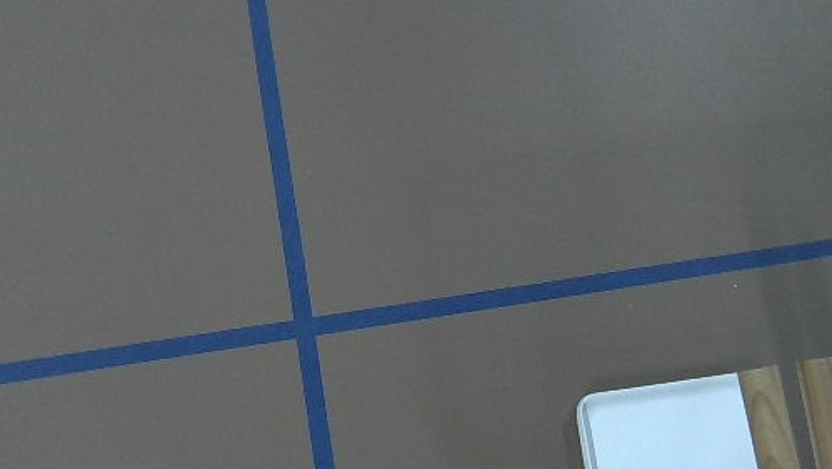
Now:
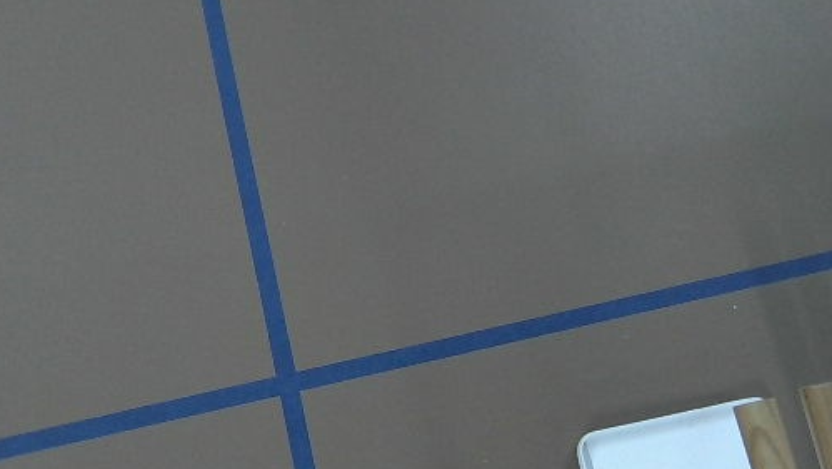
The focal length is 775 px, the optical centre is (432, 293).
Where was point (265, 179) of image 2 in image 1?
[293, 128]
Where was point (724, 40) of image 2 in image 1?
[744, 27]
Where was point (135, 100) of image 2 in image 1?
[169, 41]
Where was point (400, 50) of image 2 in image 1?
[432, 12]
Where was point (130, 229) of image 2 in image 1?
[159, 168]
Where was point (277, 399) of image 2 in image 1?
[293, 342]
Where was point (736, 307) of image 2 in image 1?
[736, 286]
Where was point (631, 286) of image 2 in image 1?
[638, 258]
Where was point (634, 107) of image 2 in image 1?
[653, 86]
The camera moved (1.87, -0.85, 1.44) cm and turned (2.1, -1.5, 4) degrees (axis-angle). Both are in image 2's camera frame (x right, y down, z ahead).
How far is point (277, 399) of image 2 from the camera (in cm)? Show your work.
In image 1: (293, 342)
Lens distortion: small
Without the rotation = (293, 342) rotated by (-2.1, 1.5, -4) degrees = (318, 379)
Disparity in x = 318 - 277 = 41 px
Pixels from centre = 318 - 432 = -114 px
Depth = (focal length * move right - pixels from centre * move ahead) / disparity = (775 * 1.87 - (-114) * 1.44) / 41 = (1449.25 - (-164.16)) / 41 = 1613.41 / 41 = 39.4 cm
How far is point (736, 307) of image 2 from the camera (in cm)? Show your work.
In image 1: (736, 286)
Lens distortion: small
Without the rotation = (736, 286) rotated by (-2.1, 1.5, -4) degrees = (759, 292)
Disparity in x = 759 - 736 = 23 px
Pixels from centre = 759 - 432 = 327 px
Depth = (focal length * move right - pixels from centre * move ahead) / disparity = (775 * 1.87 - 327 * 1.44) / 23 = (1449.25 - 470.88) / 23 = 978.37 / 23 = 42.5 cm
